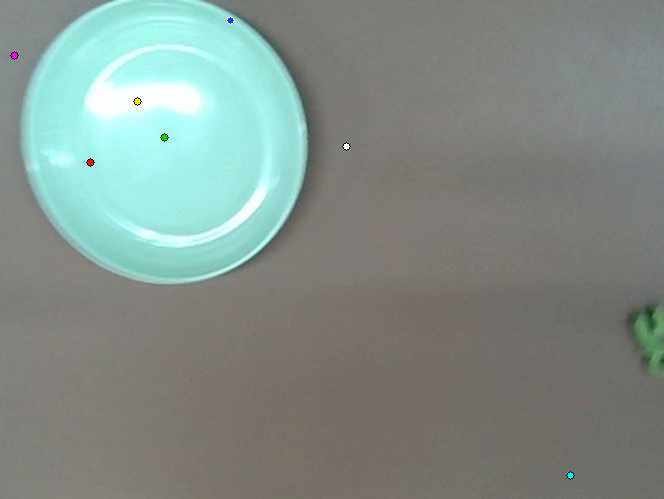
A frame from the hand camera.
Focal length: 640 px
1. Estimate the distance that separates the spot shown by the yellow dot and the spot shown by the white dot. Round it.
roughly 6 inches
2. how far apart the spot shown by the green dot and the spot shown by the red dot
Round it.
roughly 2 inches
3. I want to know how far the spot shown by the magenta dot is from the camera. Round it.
roughly 18 inches
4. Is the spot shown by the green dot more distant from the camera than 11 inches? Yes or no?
yes
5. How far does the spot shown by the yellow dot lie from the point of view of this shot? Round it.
roughly 19 inches
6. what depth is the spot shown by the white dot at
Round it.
roughly 19 inches
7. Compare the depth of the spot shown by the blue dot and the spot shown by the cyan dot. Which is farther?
the spot shown by the cyan dot
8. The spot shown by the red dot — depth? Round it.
roughly 19 inches
